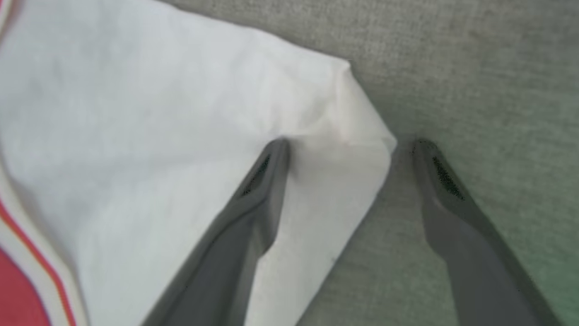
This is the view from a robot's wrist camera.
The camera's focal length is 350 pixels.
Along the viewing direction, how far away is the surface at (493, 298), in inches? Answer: Approximately 2.4 in
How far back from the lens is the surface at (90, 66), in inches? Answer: Approximately 5.6 in
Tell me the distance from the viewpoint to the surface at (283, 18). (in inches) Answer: Approximately 4.5 in
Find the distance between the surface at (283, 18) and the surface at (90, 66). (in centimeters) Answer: Approximately 8.0 cm
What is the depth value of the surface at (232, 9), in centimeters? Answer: Approximately 12.2 cm
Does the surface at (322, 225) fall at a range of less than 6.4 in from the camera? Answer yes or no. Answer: Yes
